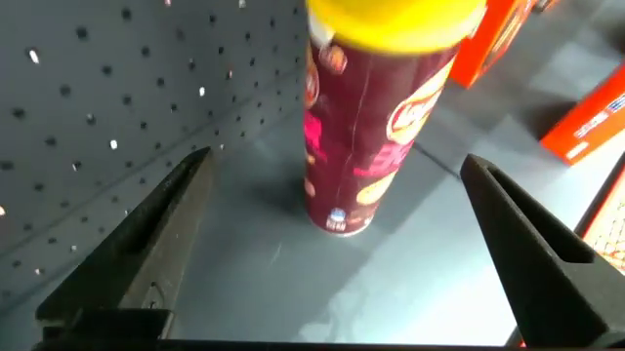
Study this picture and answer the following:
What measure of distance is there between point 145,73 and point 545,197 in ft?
1.125

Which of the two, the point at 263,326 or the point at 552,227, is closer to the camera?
the point at 552,227

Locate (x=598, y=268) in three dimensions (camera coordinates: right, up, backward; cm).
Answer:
(6.9, -2.1, -7.6)

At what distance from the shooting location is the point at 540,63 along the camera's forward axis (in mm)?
401

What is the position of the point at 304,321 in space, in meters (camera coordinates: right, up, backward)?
(-0.003, -0.102, -0.234)

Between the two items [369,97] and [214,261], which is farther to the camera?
[214,261]

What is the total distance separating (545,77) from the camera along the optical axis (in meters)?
0.388

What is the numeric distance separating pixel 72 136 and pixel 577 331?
0.704ft

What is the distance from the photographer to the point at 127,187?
0.223 metres

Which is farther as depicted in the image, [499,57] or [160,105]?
[499,57]

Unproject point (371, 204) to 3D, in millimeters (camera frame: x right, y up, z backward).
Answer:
(44, -16, -225)

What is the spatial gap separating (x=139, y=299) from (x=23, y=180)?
5.71 inches

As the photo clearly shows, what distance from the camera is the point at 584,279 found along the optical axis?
0.239ft

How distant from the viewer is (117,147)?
0.195 m

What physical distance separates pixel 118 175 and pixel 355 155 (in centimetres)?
15.3

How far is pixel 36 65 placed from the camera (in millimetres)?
137

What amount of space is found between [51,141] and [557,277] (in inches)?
8.42

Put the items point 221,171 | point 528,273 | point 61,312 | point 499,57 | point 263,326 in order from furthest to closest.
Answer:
point 499,57 > point 221,171 > point 263,326 > point 528,273 > point 61,312

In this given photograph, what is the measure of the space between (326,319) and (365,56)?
189 mm

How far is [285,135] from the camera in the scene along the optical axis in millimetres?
313

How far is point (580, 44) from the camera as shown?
42.6cm

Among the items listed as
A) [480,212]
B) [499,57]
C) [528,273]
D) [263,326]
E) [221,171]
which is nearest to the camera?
[528,273]

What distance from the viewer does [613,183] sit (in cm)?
31.4
